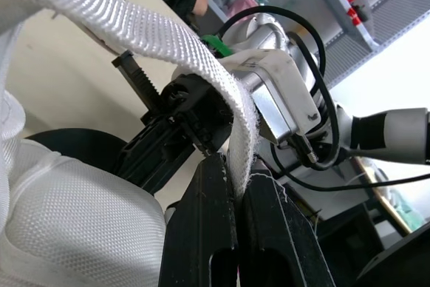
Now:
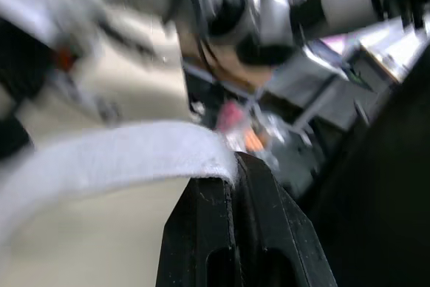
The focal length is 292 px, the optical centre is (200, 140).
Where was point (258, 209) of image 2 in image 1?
on the gripper
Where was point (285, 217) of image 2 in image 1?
on the gripper
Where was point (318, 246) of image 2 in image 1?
on the gripper
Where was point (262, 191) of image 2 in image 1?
on the gripper
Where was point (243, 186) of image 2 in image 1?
on the gripper
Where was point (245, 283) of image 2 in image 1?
on the gripper
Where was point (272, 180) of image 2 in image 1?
on the gripper
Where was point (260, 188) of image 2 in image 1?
on the gripper
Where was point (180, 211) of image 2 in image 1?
on the gripper
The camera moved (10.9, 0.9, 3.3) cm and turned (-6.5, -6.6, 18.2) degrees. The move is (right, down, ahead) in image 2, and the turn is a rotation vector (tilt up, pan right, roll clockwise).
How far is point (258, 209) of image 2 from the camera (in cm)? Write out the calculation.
Same point in image 1: it moves with the camera, so can't triangulate
Depth by eye ≈ 6.4 cm
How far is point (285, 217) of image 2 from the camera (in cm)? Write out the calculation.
Same point in image 1: it moves with the camera, so can't triangulate
Depth by eye ≈ 6.4 cm
